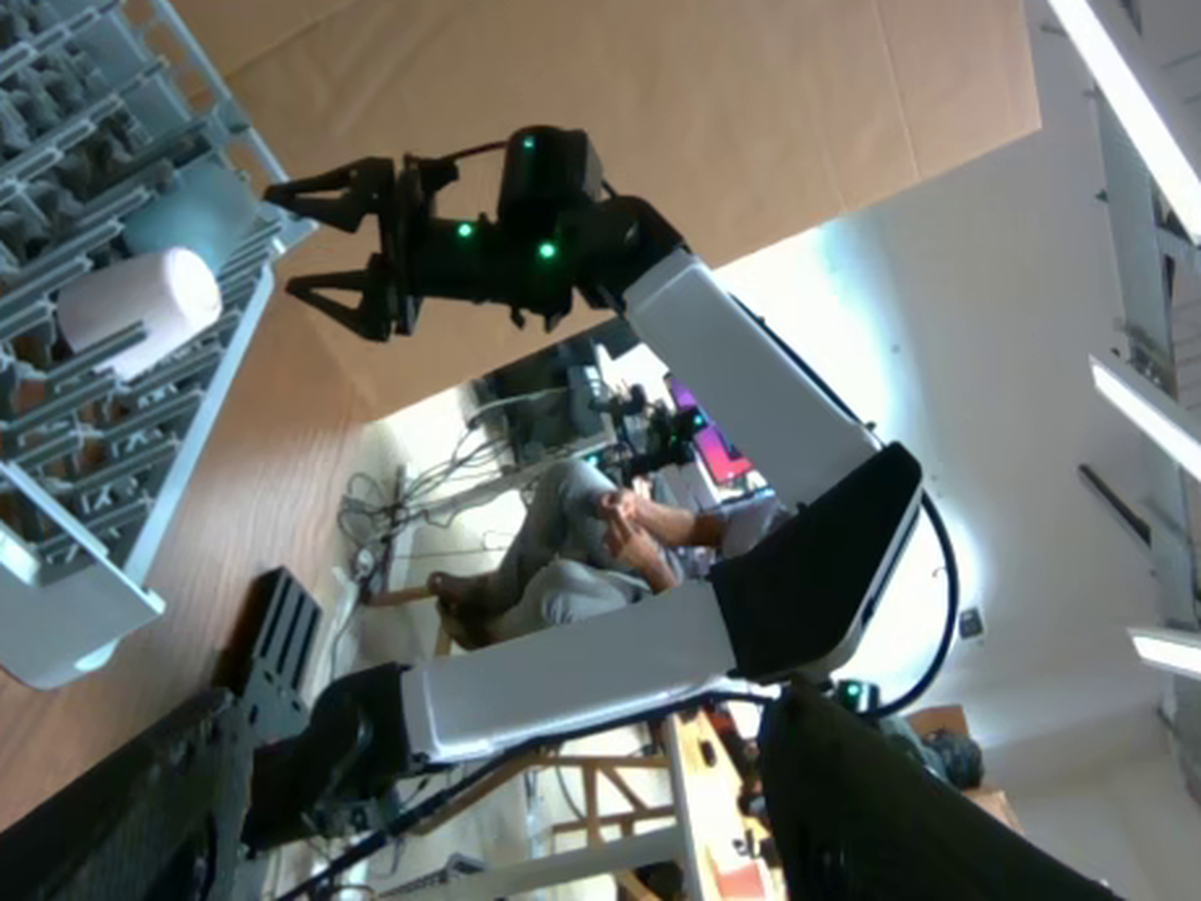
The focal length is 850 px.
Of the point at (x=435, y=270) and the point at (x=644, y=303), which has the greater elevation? the point at (x=644, y=303)
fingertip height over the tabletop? roughly 37.4 cm
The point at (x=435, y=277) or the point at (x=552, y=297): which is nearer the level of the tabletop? the point at (x=435, y=277)
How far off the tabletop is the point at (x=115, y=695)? roughly 0.0 cm
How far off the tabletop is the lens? roughly 41.2 cm
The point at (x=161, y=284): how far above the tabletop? roughly 10.5 cm
